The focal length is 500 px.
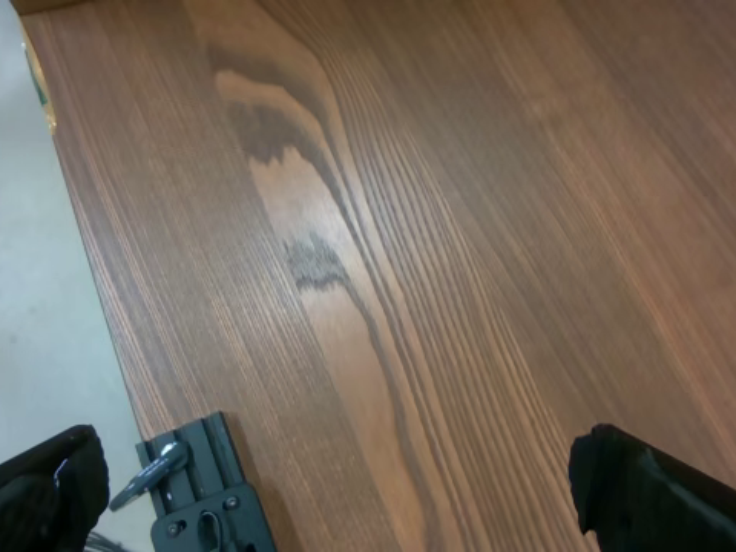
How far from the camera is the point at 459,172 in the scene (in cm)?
45.5

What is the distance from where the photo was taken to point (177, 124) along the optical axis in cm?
43.0

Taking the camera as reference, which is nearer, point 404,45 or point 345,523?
point 345,523

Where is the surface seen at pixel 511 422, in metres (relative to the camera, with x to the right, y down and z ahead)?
(0.111, 0.114, 0.391)

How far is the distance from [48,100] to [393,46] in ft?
1.05

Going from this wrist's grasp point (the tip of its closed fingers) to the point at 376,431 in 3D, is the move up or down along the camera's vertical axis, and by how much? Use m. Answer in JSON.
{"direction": "down", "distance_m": 0.083}

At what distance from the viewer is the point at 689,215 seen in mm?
476

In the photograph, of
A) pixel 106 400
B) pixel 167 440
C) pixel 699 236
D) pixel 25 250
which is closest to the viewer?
pixel 167 440

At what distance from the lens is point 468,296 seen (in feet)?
1.37

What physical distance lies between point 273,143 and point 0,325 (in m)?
0.27

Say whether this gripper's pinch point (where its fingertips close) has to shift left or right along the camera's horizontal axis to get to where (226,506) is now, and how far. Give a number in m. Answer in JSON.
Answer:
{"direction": "left", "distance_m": 0.088}

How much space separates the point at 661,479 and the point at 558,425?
0.35 meters

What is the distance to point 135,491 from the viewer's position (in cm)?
32.1

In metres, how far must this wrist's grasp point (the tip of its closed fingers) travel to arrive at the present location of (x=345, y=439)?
0.29

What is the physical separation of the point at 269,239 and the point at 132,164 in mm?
134

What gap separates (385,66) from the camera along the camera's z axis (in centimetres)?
48.0

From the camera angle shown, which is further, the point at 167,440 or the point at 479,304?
the point at 479,304

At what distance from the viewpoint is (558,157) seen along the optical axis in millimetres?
476

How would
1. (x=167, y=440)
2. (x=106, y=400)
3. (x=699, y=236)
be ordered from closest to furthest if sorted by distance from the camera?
(x=167, y=440), (x=106, y=400), (x=699, y=236)

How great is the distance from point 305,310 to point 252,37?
0.895 feet

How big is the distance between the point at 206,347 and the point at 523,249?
27.8 centimetres

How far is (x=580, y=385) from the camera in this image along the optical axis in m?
0.41

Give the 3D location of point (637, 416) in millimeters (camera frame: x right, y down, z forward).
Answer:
(216, 113, 407)

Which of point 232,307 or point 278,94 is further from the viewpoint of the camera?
point 278,94

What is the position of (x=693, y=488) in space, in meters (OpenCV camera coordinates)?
(0.044, 0.029, 0.069)

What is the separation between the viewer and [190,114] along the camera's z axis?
43.5 cm

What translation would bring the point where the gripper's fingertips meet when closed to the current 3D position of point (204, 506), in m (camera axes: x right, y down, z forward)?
(-0.101, 0.116, 0.223)
